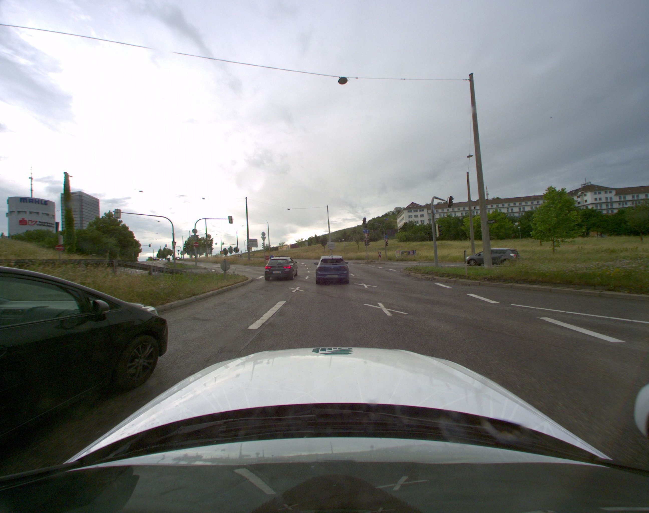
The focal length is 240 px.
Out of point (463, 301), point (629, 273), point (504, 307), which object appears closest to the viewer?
point (504, 307)

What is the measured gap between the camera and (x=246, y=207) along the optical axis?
43902mm

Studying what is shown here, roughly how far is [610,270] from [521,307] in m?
4.90

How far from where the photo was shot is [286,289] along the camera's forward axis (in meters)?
11.0

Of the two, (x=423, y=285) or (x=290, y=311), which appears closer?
(x=290, y=311)

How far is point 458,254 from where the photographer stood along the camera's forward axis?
106 feet

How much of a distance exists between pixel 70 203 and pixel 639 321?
45.2m

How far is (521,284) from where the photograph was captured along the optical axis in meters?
9.69

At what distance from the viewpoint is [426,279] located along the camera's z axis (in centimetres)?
1296

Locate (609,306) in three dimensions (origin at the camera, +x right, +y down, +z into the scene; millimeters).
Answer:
(7459, 1351, 6470)

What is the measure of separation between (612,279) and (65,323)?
1334 centimetres

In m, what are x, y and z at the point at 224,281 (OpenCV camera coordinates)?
(-5.45, 1.35, 12.64)

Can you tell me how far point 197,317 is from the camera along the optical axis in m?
6.42

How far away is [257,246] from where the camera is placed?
44527 millimetres

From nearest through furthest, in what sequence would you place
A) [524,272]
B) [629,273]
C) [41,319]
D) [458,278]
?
[41,319]
[629,273]
[524,272]
[458,278]

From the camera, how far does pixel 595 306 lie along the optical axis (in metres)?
6.58

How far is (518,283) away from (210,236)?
8107 cm

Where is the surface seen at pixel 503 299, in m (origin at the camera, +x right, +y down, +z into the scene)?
(5.56, 1.39, 7.73)

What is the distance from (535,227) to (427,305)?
101 ft

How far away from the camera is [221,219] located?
31177 mm

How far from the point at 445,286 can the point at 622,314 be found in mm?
5048

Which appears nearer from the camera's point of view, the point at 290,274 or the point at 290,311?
the point at 290,311

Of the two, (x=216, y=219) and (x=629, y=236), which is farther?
(x=629, y=236)
